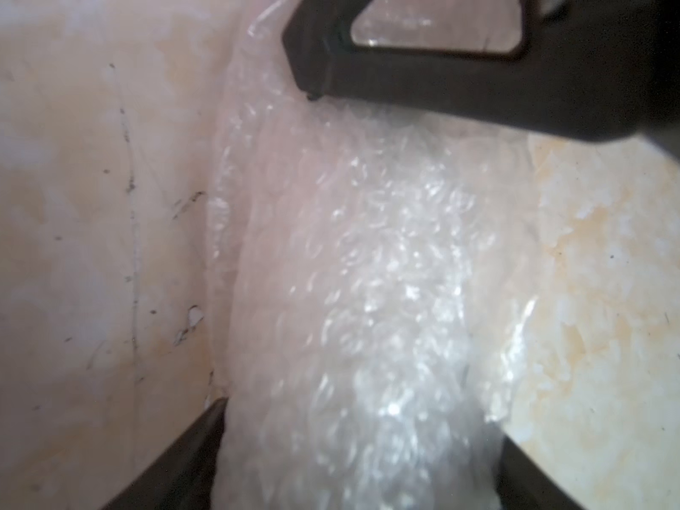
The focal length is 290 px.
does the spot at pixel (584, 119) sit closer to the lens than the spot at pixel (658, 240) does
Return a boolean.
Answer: true
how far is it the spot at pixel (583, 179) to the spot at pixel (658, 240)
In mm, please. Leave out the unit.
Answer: 65
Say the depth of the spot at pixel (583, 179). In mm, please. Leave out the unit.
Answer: 179
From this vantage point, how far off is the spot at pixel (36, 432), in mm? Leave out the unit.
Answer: 99
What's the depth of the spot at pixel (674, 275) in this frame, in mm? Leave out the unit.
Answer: 185
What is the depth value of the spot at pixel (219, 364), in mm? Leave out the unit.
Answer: 116
